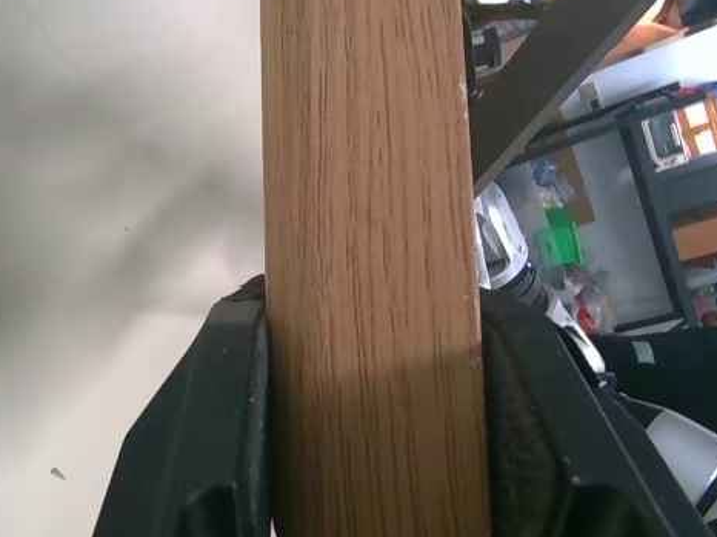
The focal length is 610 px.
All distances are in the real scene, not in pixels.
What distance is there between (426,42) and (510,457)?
5.5 cm

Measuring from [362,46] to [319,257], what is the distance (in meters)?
0.031

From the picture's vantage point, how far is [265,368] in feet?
0.255

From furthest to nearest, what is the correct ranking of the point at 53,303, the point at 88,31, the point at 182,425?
the point at 88,31
the point at 53,303
the point at 182,425

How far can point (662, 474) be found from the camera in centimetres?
6.2

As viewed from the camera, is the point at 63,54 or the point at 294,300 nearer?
the point at 294,300

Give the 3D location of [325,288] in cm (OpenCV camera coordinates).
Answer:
(-0.4, 0.2, 7.7)

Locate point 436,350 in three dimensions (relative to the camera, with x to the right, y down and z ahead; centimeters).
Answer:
(0.9, 1.0, 7.6)

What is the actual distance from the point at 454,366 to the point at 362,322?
1.3 cm

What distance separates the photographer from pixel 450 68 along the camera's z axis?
0.084m

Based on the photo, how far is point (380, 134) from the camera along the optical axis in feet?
0.267

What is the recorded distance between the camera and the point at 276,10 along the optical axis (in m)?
0.088

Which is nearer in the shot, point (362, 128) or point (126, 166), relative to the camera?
point (362, 128)

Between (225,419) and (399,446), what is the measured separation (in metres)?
0.023

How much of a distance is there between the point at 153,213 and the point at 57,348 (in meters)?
0.097

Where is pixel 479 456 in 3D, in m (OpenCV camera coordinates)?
(0.014, 0.023, 0.076)

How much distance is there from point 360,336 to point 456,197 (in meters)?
0.022

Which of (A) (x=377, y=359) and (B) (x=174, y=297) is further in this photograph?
(B) (x=174, y=297)

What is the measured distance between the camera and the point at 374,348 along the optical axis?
76 millimetres

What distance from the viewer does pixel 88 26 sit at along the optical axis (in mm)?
288

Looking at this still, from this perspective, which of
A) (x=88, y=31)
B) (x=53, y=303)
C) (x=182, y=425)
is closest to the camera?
(x=182, y=425)

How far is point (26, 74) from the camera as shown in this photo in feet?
0.796

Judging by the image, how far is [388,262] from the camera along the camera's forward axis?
0.078m
